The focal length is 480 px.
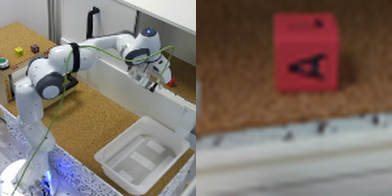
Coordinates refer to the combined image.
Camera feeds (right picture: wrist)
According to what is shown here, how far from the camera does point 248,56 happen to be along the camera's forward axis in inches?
12.34

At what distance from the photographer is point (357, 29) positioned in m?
0.348

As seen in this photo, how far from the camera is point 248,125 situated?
9.93 inches

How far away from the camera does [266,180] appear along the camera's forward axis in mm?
235

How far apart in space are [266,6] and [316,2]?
1.63 inches

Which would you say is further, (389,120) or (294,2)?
(294,2)

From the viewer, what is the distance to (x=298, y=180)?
0.771 feet

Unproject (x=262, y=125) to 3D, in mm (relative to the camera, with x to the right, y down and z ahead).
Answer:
(-17, 14, 253)

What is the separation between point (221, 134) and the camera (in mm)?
249

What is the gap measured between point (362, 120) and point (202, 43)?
0.129 metres

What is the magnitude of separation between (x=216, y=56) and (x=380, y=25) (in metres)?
0.125

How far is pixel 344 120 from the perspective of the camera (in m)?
0.263

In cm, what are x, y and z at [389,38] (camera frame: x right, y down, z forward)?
(6.8, -4.2, 33.6)

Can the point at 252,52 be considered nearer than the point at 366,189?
No

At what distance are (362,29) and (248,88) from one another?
0.111 metres

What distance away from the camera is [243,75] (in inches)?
11.58

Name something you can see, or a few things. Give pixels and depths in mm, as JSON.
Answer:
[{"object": "small reddish-pink cube", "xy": [307, 52], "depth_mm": 261}, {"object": "white ledge", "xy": [316, 166], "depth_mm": 243}]

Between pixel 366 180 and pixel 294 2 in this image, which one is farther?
pixel 294 2
